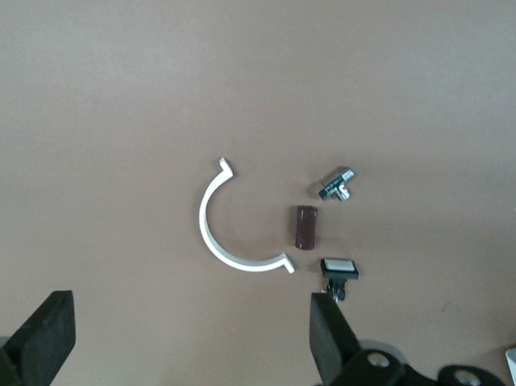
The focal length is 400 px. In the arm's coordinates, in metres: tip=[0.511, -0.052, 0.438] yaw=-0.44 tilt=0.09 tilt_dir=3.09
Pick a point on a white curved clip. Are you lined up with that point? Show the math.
White curved clip: pixel (231, 260)
Where the gripper would land: (235, 169)
Error right in the image ≈ -0.008 m
Error up in the image ≈ -0.138 m
Image right, in the arm's axes = (cos(yaw), sin(yaw)) = (cos(-0.44), sin(-0.44)) = (0.905, -0.426)
Image up, in the arm's axes = (-sin(yaw), cos(yaw)) = (0.426, 0.905)
Move = error right * image right + error up * image up = -0.008 * (0.905, -0.426) + (-0.138) * (0.426, 0.905) = (-0.066, -0.121) m
Goal = tip + move = (0.511, -0.052) + (-0.066, -0.121) = (0.445, -0.173) m
Length of the move = sqrt((-0.066)^2 + (-0.121)^2) = 0.138 m
Lined up (within 0.02 m)? 0.138 >= 0.02, so no
